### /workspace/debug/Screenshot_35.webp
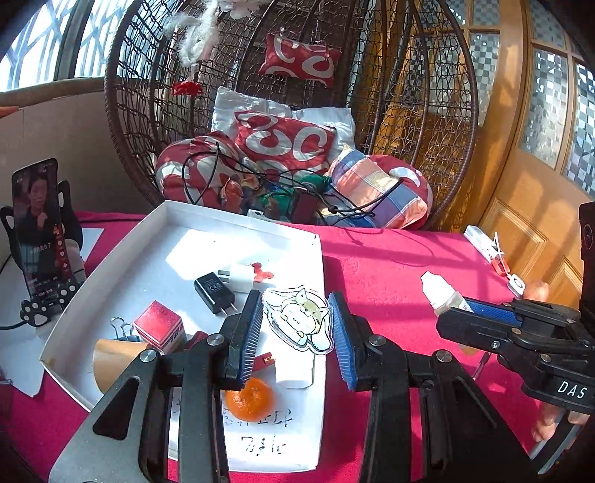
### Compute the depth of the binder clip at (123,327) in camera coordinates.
17.9cm

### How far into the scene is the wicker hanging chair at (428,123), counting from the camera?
63.9cm

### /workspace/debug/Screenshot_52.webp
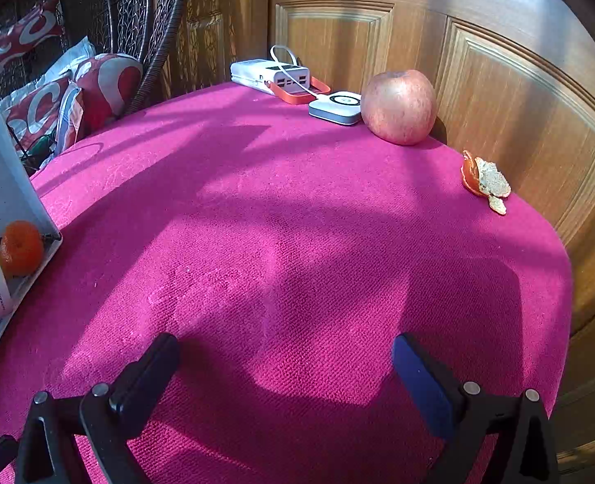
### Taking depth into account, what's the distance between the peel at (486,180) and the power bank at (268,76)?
31.2cm

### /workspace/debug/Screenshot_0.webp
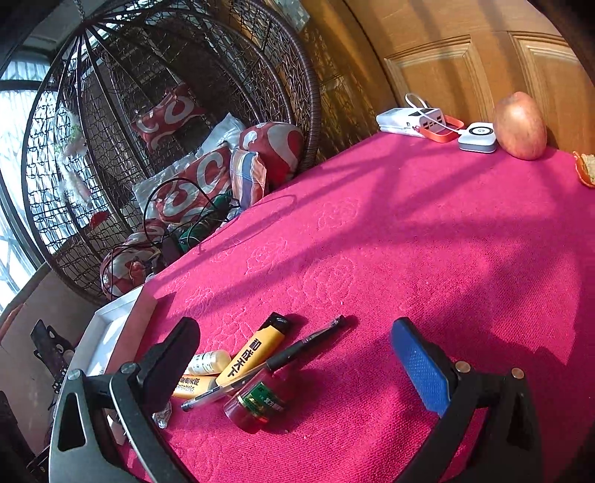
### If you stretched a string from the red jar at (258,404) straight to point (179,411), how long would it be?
11.4cm

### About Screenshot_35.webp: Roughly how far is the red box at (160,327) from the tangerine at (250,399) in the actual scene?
9.1cm

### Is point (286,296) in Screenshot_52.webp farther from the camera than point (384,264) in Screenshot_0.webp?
No

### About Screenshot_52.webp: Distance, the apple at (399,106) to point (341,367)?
22.7cm

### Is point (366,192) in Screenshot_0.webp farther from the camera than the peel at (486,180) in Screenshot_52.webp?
Yes

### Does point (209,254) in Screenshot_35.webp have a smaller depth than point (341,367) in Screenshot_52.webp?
No

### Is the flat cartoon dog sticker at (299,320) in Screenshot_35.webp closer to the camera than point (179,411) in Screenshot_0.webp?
Yes

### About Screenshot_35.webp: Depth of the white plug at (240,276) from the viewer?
25.4cm

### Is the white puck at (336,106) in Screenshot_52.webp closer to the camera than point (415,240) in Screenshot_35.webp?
Yes

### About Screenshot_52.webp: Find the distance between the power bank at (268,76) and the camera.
31.1cm

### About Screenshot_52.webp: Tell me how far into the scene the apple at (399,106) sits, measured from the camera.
20.5cm

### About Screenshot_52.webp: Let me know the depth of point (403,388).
9.5cm

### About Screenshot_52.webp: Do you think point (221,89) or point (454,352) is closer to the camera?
Point (454,352)

